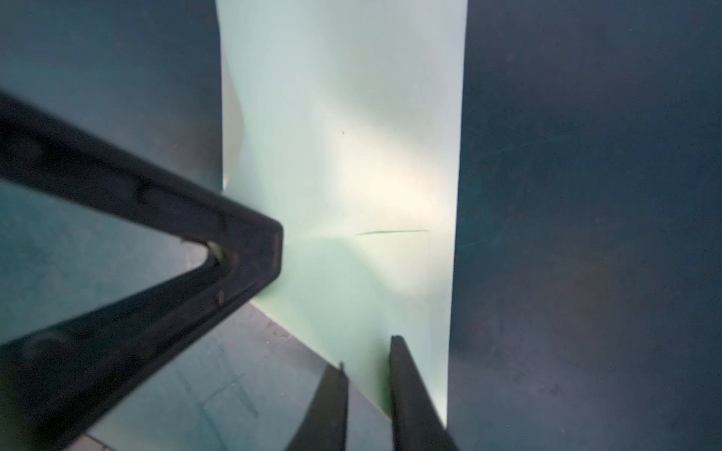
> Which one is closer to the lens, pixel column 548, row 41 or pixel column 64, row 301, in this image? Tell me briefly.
That would be pixel column 548, row 41.
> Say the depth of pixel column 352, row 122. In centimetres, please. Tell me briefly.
Close to 10.3 cm.
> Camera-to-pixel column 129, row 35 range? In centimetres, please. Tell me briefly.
It's roughly 10.7 cm from the lens.
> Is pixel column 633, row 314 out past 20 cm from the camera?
No
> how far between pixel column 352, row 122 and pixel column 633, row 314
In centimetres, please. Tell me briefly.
approx 13.9 cm
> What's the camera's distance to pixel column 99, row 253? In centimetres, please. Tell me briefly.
11.7 cm, roughly.
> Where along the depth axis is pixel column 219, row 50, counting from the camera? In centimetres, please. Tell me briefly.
Depth: 10.5 cm.
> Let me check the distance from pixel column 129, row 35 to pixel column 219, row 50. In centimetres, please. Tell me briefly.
Close to 4.0 cm.
